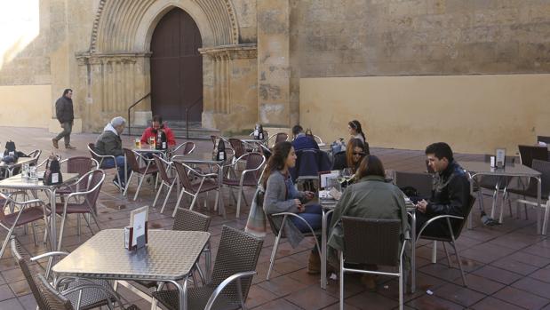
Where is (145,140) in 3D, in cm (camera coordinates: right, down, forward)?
(-211, -23, 855)

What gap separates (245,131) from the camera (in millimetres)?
14344

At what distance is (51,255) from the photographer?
118 inches

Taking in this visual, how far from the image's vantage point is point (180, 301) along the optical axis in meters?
2.62

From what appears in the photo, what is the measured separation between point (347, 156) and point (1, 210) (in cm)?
325

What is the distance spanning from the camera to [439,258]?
4.80m

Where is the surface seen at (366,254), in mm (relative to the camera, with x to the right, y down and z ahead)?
(608, 662, 3498)

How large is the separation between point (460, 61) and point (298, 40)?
4.01 metres

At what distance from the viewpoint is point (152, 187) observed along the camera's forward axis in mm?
8258

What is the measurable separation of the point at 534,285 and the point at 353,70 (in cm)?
923

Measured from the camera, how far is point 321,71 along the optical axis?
13273 mm

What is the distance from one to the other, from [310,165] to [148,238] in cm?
338

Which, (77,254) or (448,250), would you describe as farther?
(448,250)

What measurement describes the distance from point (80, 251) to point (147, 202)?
14.0ft

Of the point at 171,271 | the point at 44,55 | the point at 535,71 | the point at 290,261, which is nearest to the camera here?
the point at 171,271

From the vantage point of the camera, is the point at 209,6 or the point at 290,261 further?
the point at 209,6

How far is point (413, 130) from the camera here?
478 inches

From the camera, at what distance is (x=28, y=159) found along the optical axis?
6719 millimetres

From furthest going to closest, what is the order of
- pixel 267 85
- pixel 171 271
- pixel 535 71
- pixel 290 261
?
pixel 267 85 > pixel 535 71 > pixel 290 261 > pixel 171 271

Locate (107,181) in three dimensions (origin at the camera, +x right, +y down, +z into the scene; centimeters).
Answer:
(-279, 44, 874)

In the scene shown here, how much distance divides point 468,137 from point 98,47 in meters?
11.6

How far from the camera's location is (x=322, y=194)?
4.41 m

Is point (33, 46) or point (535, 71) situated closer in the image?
point (535, 71)
